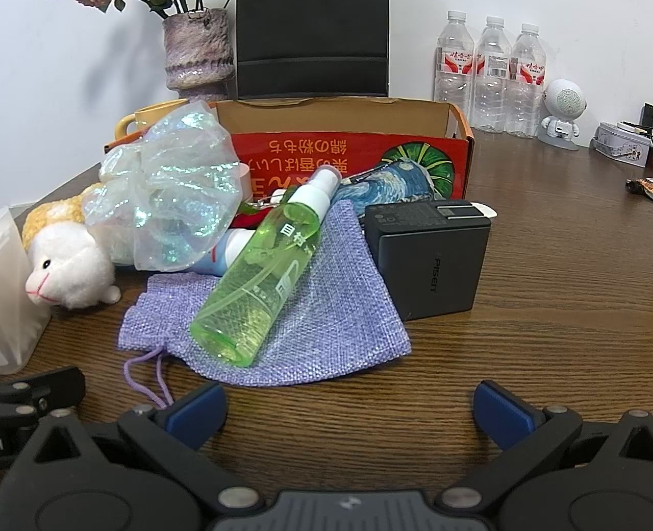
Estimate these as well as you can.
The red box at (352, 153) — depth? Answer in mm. 260 mm
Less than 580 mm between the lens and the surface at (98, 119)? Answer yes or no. No
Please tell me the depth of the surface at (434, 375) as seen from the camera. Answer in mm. 162 mm
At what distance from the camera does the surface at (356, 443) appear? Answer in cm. 13.6 cm
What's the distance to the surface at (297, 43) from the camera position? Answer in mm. 547 mm
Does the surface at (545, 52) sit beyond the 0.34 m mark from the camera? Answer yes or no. Yes
